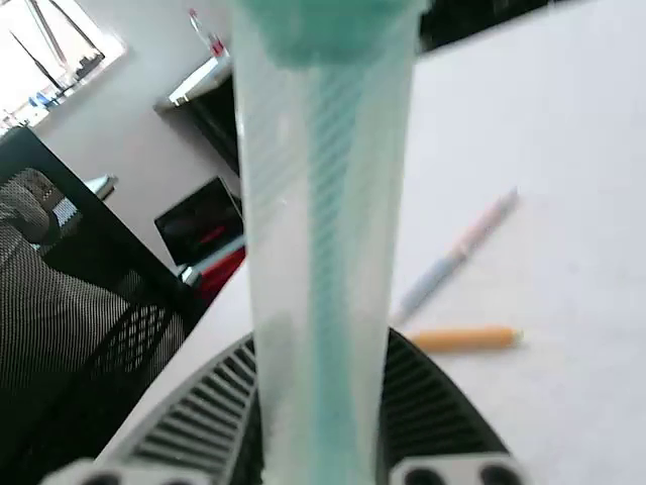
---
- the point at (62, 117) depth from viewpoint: 2.09 m
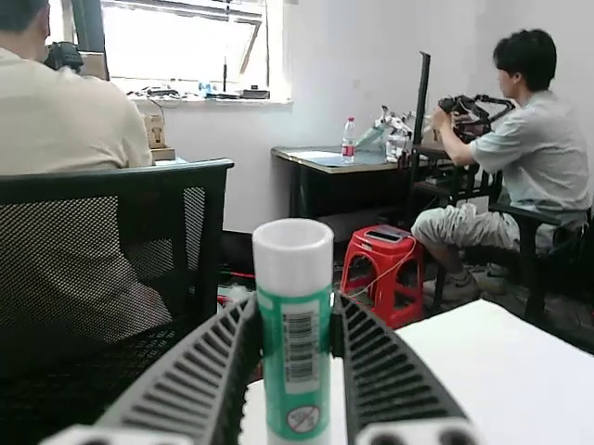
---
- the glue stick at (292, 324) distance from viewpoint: 0.11 m
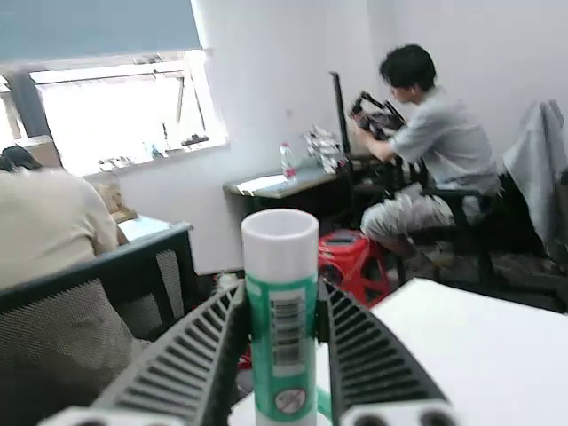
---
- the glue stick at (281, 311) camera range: 0.11 m
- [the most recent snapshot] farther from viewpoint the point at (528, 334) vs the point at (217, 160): the point at (217, 160)
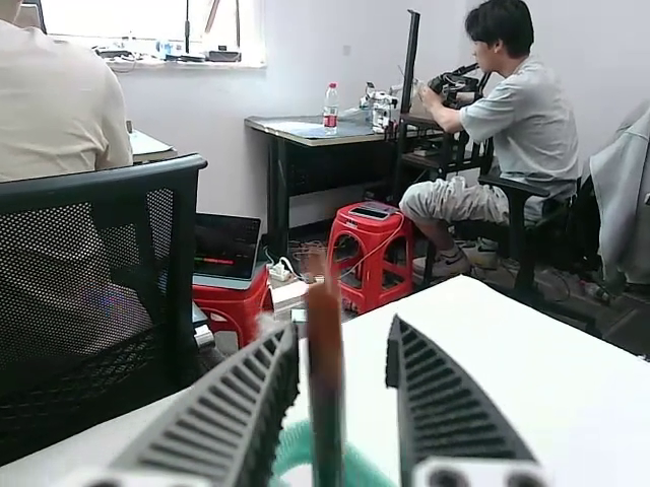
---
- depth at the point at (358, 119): 2.61 m
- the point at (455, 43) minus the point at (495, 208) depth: 0.98 m
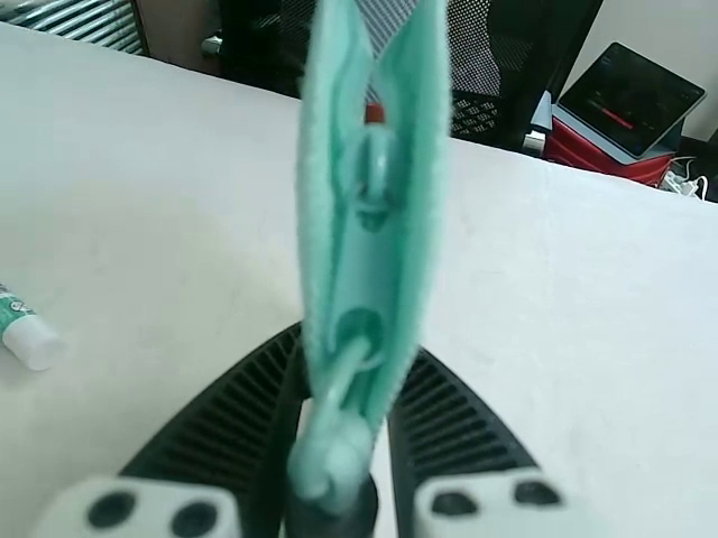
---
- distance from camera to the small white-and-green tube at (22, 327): 0.24 m
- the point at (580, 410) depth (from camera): 0.28 m
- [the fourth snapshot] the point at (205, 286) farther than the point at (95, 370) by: 0.73 m
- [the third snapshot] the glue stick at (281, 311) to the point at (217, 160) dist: 2.52 m
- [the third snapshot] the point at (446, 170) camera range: 1.91 m
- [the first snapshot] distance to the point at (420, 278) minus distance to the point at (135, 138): -1.91 m
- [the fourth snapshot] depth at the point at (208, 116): 2.29 m
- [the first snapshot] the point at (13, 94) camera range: 2.05 m
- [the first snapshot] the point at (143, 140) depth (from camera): 2.30 m
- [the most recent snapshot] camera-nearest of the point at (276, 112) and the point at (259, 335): the point at (259, 335)
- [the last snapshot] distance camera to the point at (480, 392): 0.28 m
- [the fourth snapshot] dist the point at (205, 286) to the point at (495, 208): 1.19 m
